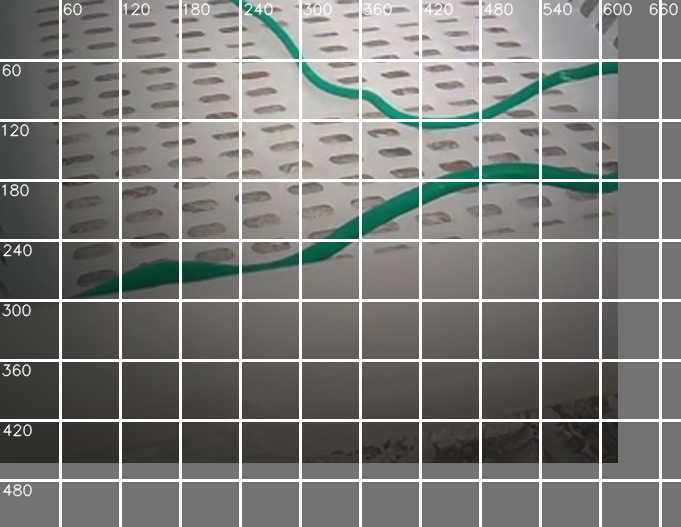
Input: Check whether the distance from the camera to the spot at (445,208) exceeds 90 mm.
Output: Yes
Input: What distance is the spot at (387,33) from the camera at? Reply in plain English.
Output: The distance between the lens and the spot at (387,33) is 274 mm.
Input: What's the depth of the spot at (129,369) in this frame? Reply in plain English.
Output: From the viewpoint of this photo, the spot at (129,369) is 52 mm away.
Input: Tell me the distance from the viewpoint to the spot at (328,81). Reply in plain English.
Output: The depth of the spot at (328,81) is 251 mm.
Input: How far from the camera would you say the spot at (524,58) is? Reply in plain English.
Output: From the viewpoint of this photo, the spot at (524,58) is 273 mm away.
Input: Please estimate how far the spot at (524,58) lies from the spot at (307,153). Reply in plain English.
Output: The spot at (524,58) and the spot at (307,153) are 98 mm apart.
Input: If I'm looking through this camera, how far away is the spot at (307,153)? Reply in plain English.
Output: The camera sees the spot at (307,153) at a depth of 223 mm.
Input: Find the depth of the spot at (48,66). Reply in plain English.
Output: Seen from the camera, the spot at (48,66) lies at a depth of 241 mm.
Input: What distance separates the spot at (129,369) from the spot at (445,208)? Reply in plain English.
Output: Going straight from the spot at (129,369) to the spot at (445,208) covers 169 mm.
